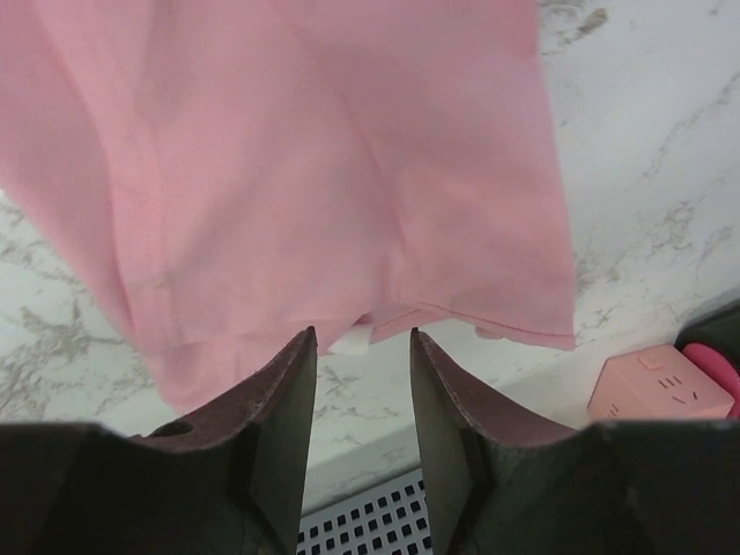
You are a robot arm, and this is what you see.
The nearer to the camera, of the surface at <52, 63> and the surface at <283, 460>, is the surface at <283, 460>.
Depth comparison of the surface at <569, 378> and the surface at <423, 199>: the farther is the surface at <569, 378>.
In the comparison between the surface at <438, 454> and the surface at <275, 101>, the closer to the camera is the surface at <438, 454>.
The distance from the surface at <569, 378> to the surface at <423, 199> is 8.5 inches.
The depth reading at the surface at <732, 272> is 12.5 inches.
